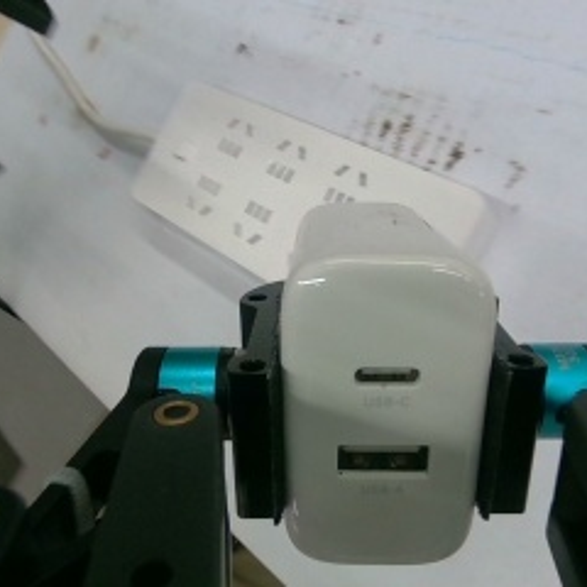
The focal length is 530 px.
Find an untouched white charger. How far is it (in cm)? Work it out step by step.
Pixel: (390, 299)
Edges: (284, 383), (485, 383)
Size in the image = 485 − 284 = 201 px
Actual size ≈ 3.0 cm
Depth = focal length × actual size ÷ size in the image = 530 × 3.0 ÷ 201 = 7.9 cm
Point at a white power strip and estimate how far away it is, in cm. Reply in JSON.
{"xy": [245, 165], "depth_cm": 30.7}
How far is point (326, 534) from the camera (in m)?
0.088
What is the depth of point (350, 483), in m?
0.085
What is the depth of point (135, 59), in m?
0.419
